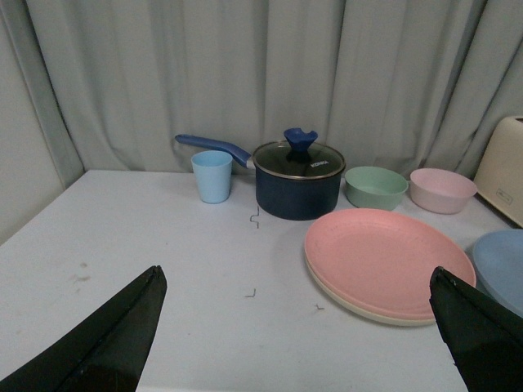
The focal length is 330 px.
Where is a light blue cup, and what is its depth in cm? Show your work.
Location: (211, 165)
Endpoints: (211, 150), (211, 202)
Apparent size = 202 - 150 = 52 px
Real size ~ 10.2 cm
Distance from the camera = focal length * real size / apparent size = 330 * 10.2 / 52 = 64.7 cm
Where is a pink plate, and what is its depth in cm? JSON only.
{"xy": [373, 259], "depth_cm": 48.0}
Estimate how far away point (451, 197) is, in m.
0.58
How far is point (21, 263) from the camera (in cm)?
48.4
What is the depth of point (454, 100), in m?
0.62
